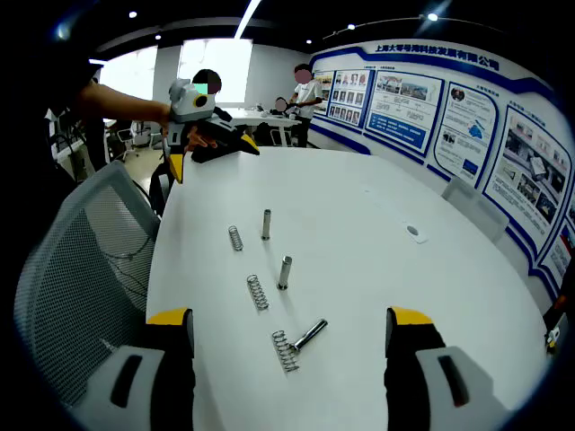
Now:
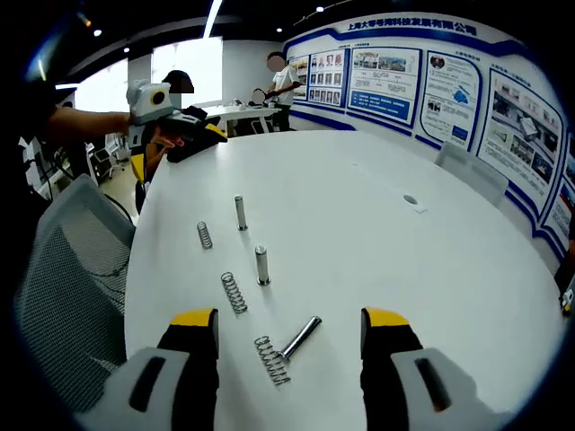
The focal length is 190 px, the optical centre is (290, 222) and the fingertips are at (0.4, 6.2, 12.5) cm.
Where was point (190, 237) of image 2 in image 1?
[214, 237]
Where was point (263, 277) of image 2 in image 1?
[282, 283]
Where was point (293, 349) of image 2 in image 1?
[303, 343]
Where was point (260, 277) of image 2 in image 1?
[280, 282]
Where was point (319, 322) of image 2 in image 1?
[325, 323]
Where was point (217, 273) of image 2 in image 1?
[244, 274]
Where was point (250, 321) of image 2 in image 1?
[269, 317]
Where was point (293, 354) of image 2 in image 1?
[303, 346]
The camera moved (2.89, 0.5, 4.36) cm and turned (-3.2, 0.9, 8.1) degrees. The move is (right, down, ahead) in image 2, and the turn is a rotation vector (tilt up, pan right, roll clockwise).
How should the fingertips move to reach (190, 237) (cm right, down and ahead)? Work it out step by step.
Match in image 1: (214, 237)
Lens distortion: too large to triangulate
Depth by eye ≈ 27.3 cm
Right of the camera ≈ -16.0 cm
Down from the camera ≈ 2.5 cm
From the fingertips = (right, down, depth) - fingertips = (-16.0, 2.5, 27.3) - (0.4, 6.2, 12.5) = (-16.4, -3.7, 14.8) cm
Would the fingertips close on that exact spot? no
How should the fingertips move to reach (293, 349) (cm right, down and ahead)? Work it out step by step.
Match in image 1: (303, 343)
Lens distortion: too large to triangulate
Depth by eye ≈ 15.1 cm
Right of the camera ≈ 0.2 cm
Down from the camera ≈ 12.2 cm
From the fingertips = (right, down, depth) - fingertips = (0.2, 12.2, 15.1) - (0.4, 6.2, 12.5) = (-0.2, 6.0, 2.6) cm
Would the fingertips close on that exact spot? no
